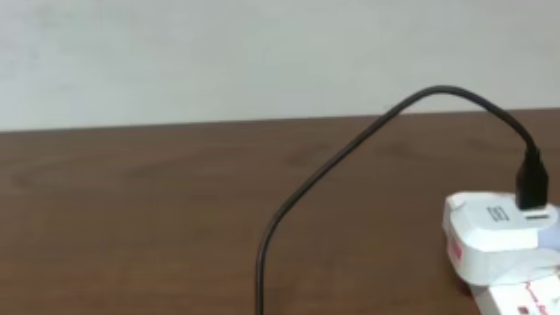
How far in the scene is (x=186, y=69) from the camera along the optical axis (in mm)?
606

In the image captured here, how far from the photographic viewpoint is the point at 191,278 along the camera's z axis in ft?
1.302

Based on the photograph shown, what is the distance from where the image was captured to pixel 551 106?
622 millimetres

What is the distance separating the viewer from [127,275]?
406 mm

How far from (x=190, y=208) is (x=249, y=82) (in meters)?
0.180

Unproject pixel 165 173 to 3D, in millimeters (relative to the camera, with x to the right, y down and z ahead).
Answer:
(-100, 15, 538)

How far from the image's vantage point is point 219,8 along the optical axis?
58.1cm

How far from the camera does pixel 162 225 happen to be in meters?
0.459

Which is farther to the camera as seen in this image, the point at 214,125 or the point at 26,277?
the point at 214,125

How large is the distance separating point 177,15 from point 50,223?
23.0cm

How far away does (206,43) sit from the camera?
595 mm

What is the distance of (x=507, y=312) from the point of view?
313 millimetres

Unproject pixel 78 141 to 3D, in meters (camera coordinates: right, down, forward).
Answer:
(-0.198, -0.015, 0.604)

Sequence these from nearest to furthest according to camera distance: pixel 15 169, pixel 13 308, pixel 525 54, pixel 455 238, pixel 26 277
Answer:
pixel 455 238 < pixel 13 308 < pixel 26 277 < pixel 15 169 < pixel 525 54

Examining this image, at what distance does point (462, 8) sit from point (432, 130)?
0.388 ft

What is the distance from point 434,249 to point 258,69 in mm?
278

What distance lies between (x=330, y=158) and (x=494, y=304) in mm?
243

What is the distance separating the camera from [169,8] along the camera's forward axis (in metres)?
0.581

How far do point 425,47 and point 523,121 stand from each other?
4.85 inches

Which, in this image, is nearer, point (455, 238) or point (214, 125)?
point (455, 238)

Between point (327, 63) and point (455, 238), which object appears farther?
point (327, 63)

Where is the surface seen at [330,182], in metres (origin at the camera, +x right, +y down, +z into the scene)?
(0.043, 0.021, 0.503)

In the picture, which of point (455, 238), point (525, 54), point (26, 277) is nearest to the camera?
point (455, 238)
